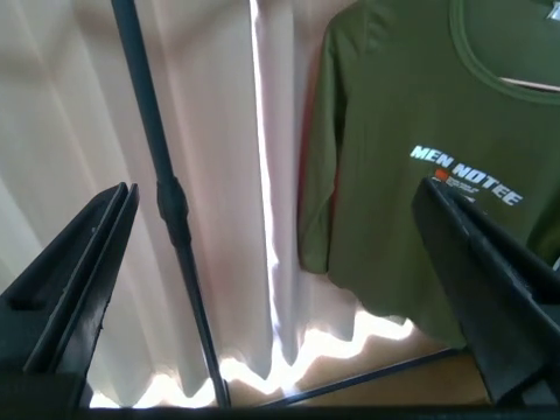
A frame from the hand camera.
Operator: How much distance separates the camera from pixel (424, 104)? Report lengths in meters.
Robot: 0.512 meters, roughly.
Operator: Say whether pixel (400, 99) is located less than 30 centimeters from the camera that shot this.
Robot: No
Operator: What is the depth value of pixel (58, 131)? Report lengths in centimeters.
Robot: 53.0 centimeters from the camera.
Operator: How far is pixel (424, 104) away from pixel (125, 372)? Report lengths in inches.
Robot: Close to 37.9 inches.
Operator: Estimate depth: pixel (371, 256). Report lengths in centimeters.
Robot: Approximately 71.7 centimeters.
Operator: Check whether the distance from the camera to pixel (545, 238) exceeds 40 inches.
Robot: No
